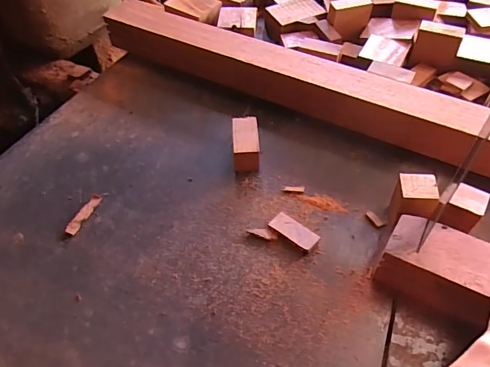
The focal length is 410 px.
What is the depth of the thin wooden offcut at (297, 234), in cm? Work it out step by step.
Opposite edges: (273, 217), (315, 245)
Physical span ≈ 4.9 cm
Apparent span = √((315 − 273)² + (245 − 217)²) = 50 px
Depth = focal length × physical span / apparent span = 410 × 4.9 / 50 = 40.2 cm
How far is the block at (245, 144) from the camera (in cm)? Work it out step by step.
Opposite edges: (245, 117), (247, 172)
Physical span ≈ 6.3 cm
Apparent span = √((247 − 245)² + (172 − 117)²) = 55 px
Depth = focal length × physical span / apparent span = 410 × 6.3 / 55 = 47.0 cm
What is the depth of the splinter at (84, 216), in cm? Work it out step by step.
Opposite edges: (98, 195), (67, 234)
Physical span ≈ 5.2 cm
Apparent span = √((98 − 67)² + (234 − 195)²) = 50 px
Depth = focal length × physical span / apparent span = 410 × 5.2 / 50 = 42.6 cm
